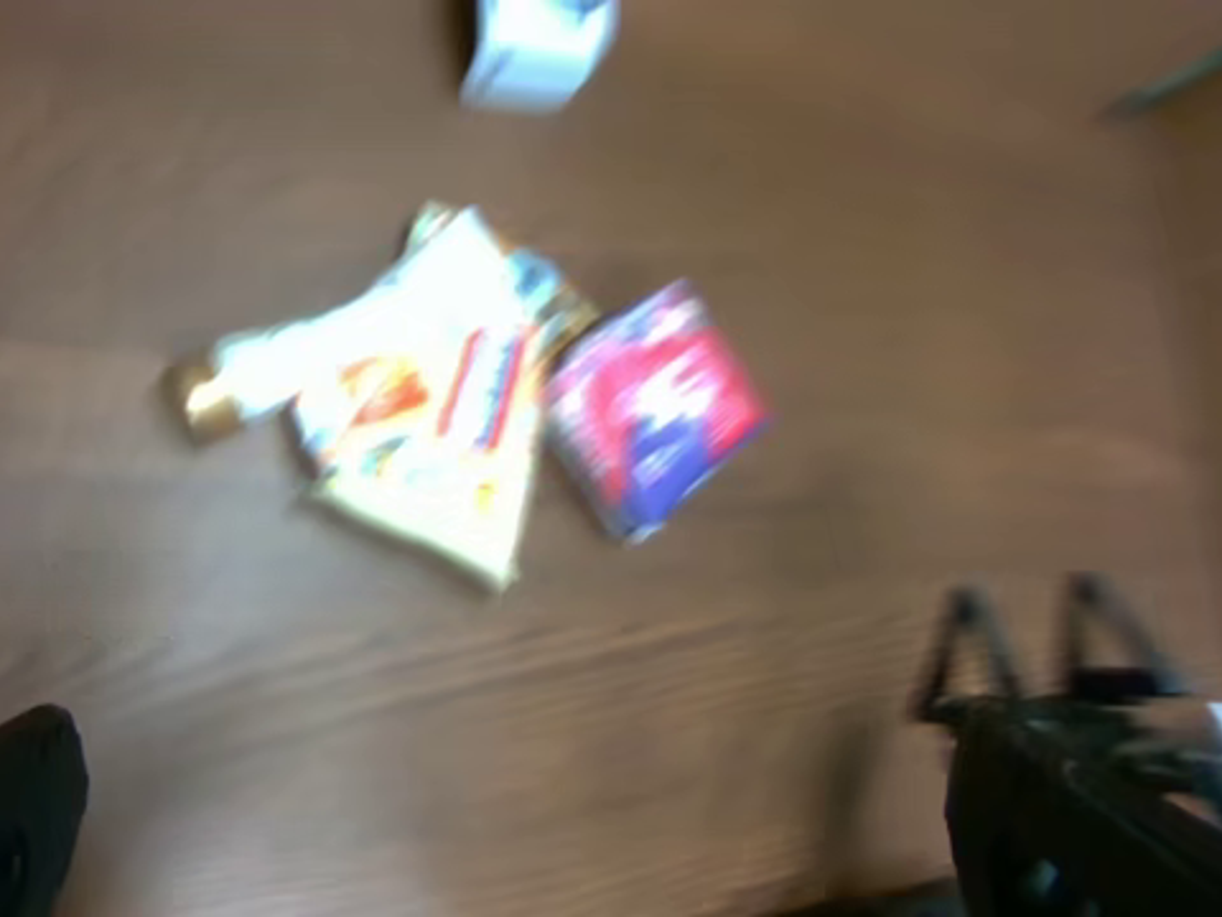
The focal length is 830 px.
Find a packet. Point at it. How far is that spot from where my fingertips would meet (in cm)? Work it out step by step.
Where the fingertips would meet: pixel (493, 754), depth ≈ 9.5 cm
Packet: pixel (655, 406), depth ≈ 52.8 cm
Forward = object depth - fingertip depth = 52.8 - 9.5 = 43.3 cm
Right of the fingertips ≈ 9.9 cm
Down from the fingertips ≈ -6.9 cm
Total distance = sqrt(forward^2 + right^2 + down^2) = sqrt(43.3^2 + 9.9^2 + (-6.9)^2) = 45.0 cm
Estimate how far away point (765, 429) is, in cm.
63.7
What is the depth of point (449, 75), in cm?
57.1
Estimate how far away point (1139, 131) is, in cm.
91.6
